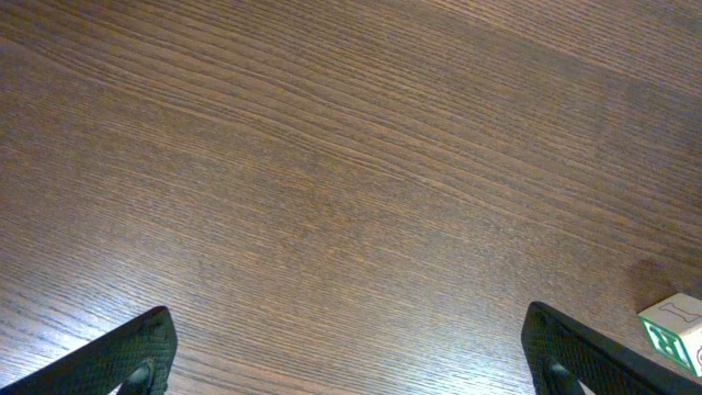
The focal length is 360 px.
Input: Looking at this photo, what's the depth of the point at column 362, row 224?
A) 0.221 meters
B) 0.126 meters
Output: A
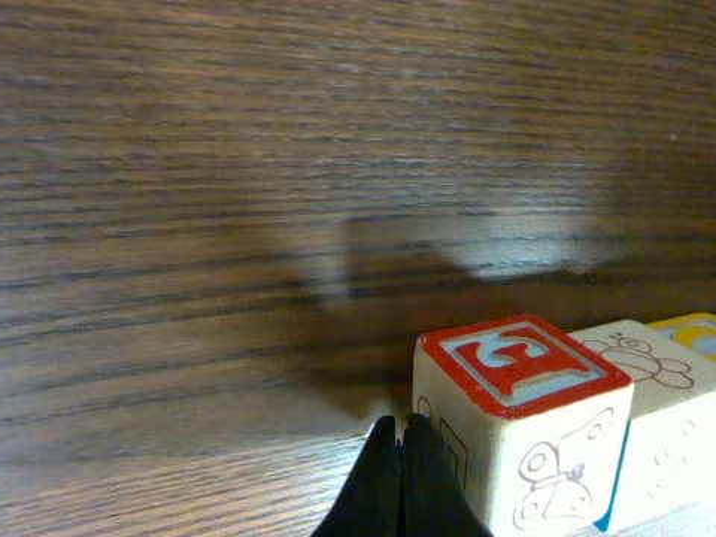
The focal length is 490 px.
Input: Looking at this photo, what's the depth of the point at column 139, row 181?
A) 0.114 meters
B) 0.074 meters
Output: B
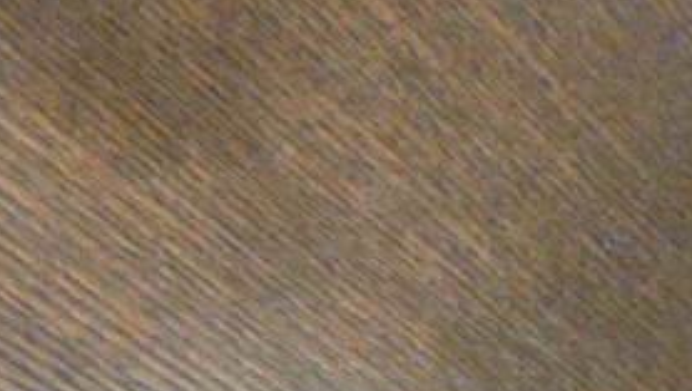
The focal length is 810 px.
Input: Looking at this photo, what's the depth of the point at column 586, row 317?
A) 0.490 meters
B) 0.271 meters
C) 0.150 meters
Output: C
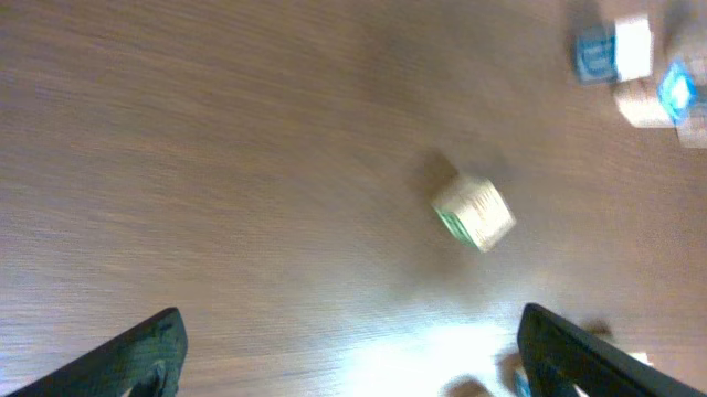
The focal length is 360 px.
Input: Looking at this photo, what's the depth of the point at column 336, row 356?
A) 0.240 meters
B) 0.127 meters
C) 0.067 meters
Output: A
